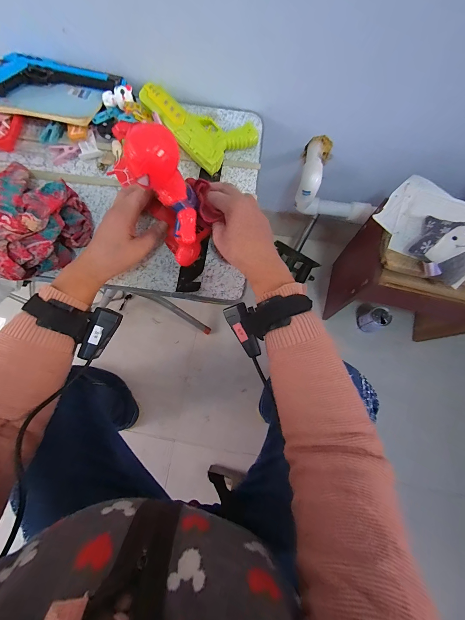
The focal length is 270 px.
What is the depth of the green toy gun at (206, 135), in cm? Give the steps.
Opposite edges: (143, 84), (222, 163)
Real span ≈ 20.2 cm
Span in the image = √((222 - 143)² + (163 - 84)²) = 112 px
Depth = focal length · real span / span in the image = 270 · 20.2 / 112 = 48.7 cm
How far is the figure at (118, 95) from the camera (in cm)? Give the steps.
Opposite edges: (102, 97), (133, 97)
Real span ≈ 5.7 cm
Span in the image = 133 - 102 = 31 px
Depth = focal length · real span / span in the image = 270 · 5.7 / 31 = 49.6 cm
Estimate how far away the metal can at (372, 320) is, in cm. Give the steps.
Opposite edges: (356, 318), (392, 318)
Real span ≈ 10.8 cm
Span in the image = 392 - 356 = 36 px
Depth = focal length · real span / span in the image = 270 · 10.8 / 36 = 81.0 cm
